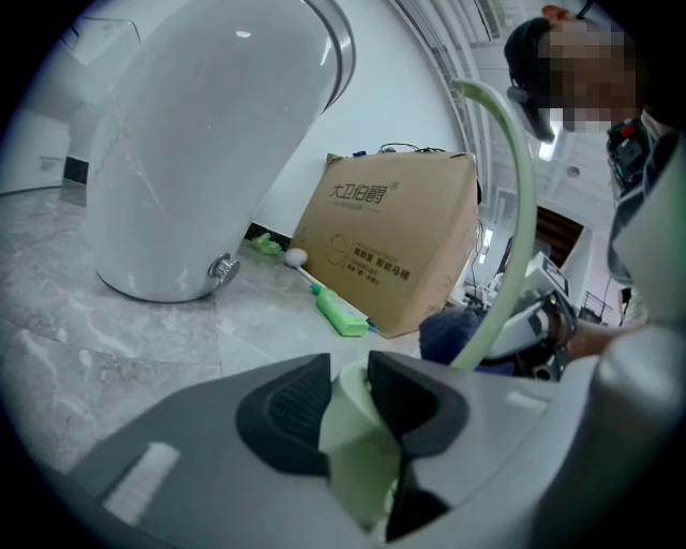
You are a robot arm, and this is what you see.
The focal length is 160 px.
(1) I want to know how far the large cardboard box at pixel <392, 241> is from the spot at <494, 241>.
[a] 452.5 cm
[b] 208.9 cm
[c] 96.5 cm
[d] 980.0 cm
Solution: a
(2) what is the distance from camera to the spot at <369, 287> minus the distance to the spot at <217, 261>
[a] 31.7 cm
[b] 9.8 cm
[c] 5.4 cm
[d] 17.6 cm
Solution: a
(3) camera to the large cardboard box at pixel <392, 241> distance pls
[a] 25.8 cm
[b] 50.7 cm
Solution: b
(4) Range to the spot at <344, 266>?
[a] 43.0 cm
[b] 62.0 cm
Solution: b
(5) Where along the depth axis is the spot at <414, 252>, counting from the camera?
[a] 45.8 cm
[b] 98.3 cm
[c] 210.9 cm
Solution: a
